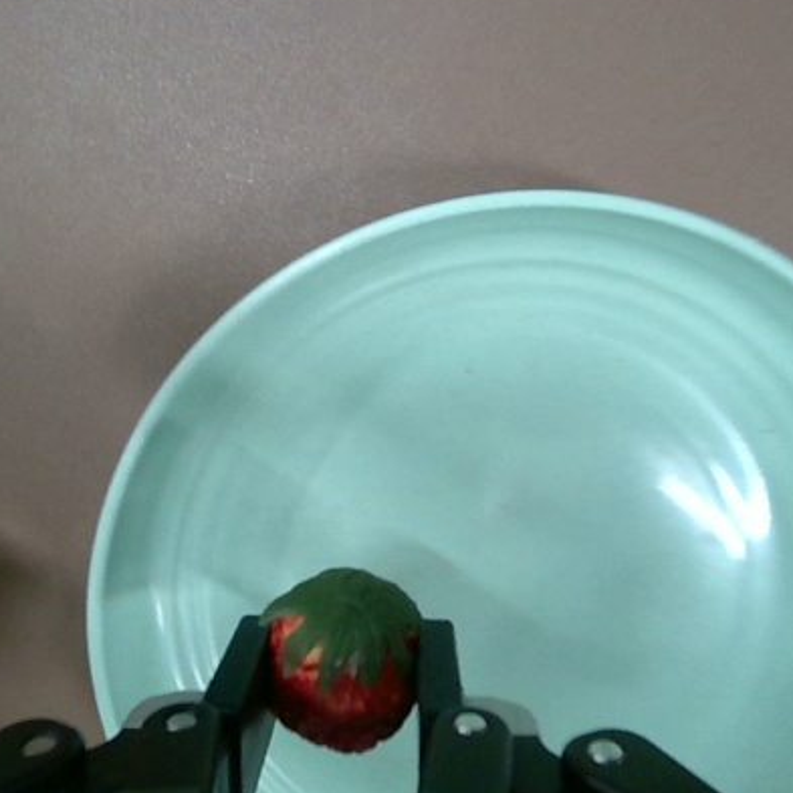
the small red strawberry grasp width: 1 inch.
the small red strawberry vs the pale mint-green round plate nearer: The small red strawberry.
